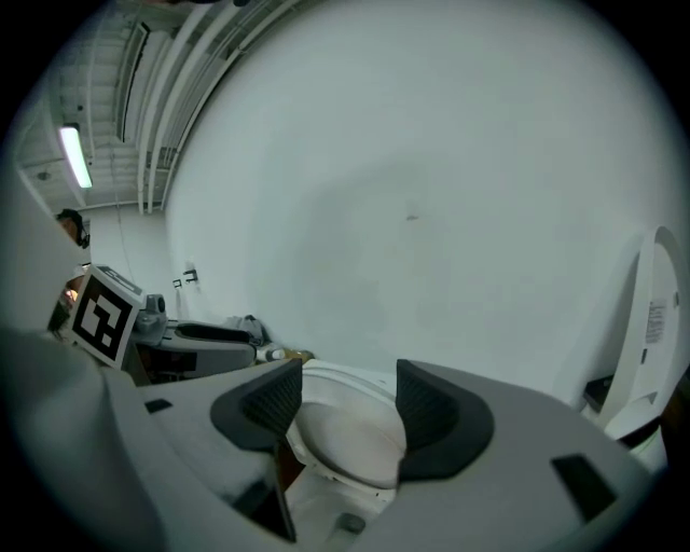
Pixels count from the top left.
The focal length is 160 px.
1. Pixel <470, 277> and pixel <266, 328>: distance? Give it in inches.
Roughly 30.5 inches.
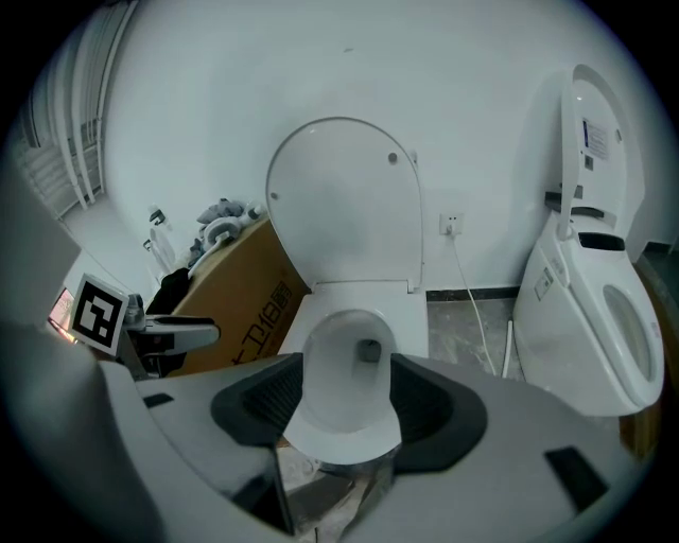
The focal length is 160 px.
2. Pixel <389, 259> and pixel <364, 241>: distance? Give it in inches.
Roughly 2.9 inches.
